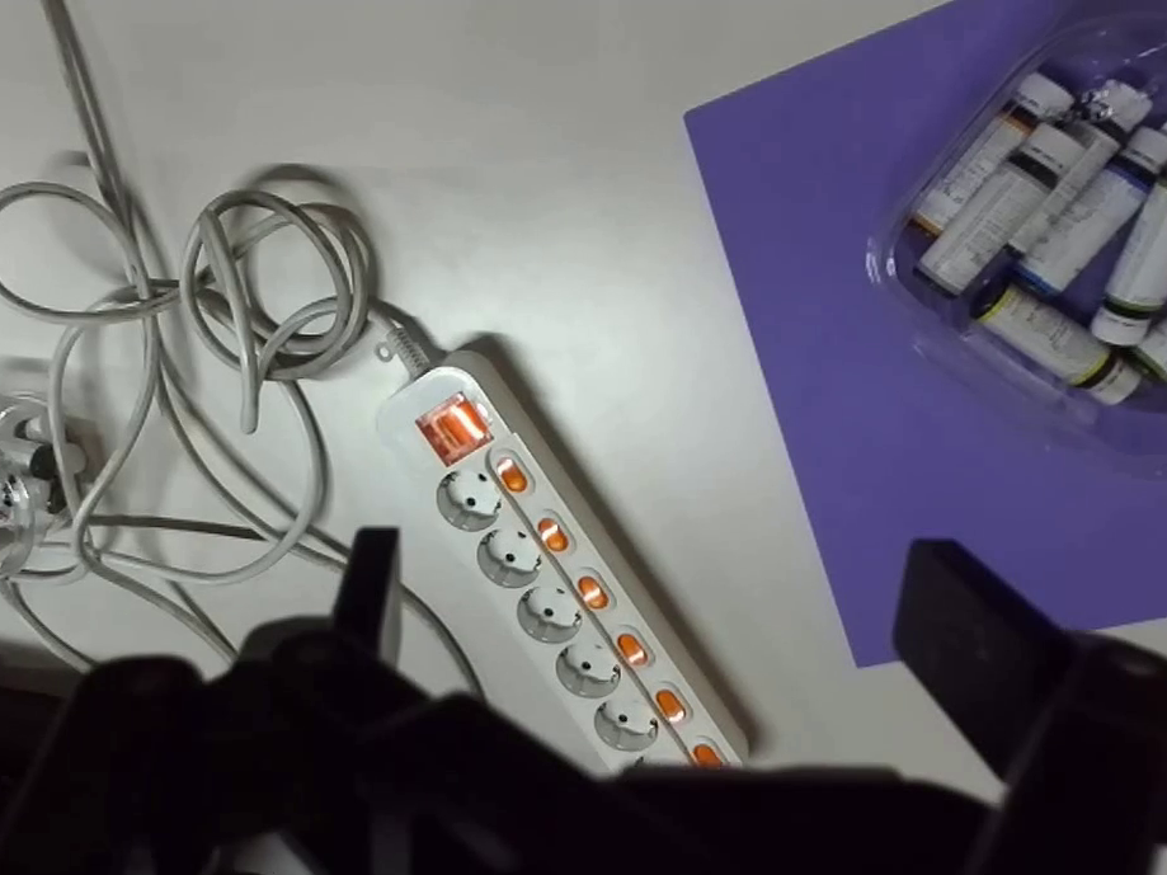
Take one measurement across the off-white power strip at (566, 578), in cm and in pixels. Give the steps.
Real size ≈ 8.2 cm
Edges: (501, 624), (613, 546)
Size in the image = √((613 - 501)² + (624 - 546)²) = 136 px
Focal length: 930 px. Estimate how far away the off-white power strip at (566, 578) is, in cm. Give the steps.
Depth = focal length × real size / size in the image = 930 × 8.2 / 136 = 56.1 cm
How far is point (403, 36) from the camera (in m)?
0.49
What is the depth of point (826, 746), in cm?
57.2
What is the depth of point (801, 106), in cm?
45.0
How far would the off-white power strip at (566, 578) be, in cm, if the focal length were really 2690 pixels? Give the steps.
Depth = focal length × real size / size in the image = 2690 × 8.2 / 136 = 162.2 cm
